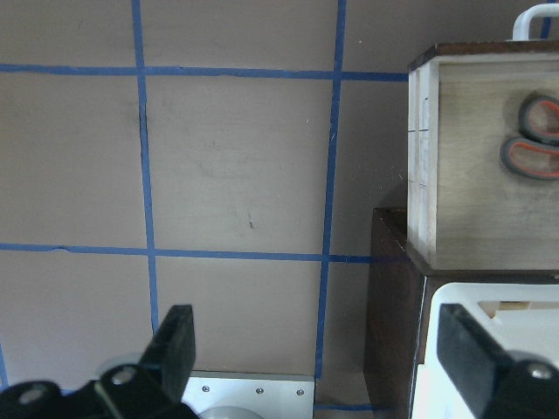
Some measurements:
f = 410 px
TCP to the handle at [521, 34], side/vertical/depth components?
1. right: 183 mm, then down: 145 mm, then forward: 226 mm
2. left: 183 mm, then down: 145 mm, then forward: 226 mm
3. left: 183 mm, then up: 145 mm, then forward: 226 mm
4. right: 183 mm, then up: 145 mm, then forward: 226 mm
4
